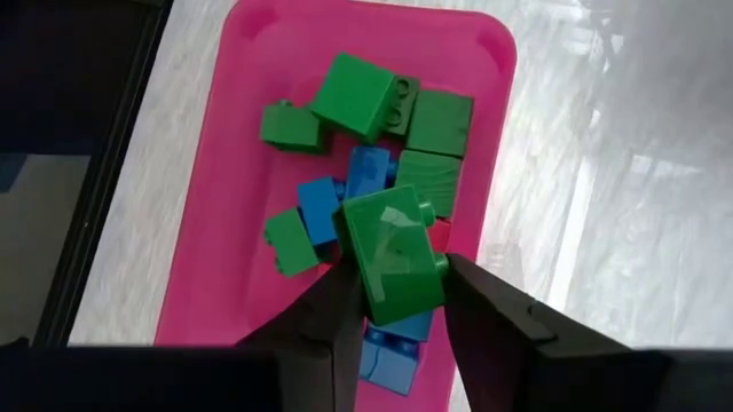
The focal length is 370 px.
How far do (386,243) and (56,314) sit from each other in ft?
0.921

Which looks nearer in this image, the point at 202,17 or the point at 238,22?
the point at 238,22

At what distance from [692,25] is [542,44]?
7.5cm

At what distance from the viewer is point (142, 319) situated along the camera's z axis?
24.4 centimetres

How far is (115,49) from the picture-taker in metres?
0.259

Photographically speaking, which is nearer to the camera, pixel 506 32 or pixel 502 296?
pixel 502 296

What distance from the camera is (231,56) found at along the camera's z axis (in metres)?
0.188

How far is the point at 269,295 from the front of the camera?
226 mm

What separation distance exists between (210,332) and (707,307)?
25.7 centimetres

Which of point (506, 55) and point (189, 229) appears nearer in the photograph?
point (506, 55)

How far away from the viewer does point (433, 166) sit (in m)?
0.186

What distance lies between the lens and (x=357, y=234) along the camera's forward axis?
9.1 cm

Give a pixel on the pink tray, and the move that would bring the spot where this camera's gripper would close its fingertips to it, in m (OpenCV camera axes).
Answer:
[230,229], offset (-0.087, -0.005, 0.102)

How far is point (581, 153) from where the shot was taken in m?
0.204

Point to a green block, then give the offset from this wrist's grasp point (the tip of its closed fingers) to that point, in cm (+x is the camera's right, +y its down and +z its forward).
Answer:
(395, 252), offset (-0.3, -0.7, -1.8)

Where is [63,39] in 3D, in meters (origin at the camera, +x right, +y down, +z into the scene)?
(-0.218, -0.121, 0.267)

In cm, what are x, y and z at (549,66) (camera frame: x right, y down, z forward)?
(10.4, -7.9, 21.0)

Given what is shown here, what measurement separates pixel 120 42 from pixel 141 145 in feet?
0.246

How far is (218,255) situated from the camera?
21.0cm
